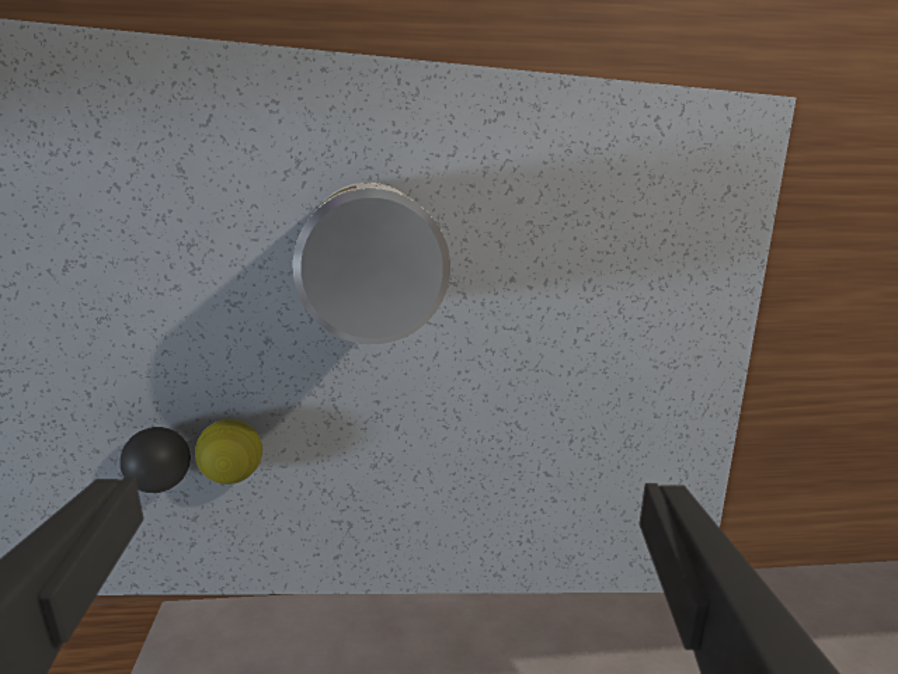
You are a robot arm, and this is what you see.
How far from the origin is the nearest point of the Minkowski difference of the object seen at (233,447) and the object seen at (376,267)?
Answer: About 9.5 centimetres.
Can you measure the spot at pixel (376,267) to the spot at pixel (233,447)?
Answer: About 16.1 centimetres.
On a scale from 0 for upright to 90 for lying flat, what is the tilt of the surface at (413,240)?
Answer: About 90 degrees.
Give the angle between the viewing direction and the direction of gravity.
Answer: About 15 degrees.
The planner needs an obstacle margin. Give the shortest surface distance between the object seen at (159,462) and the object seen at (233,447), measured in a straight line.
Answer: About 0.4 centimetres.
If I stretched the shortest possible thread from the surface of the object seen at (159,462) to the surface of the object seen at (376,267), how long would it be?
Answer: About 12.7 centimetres.
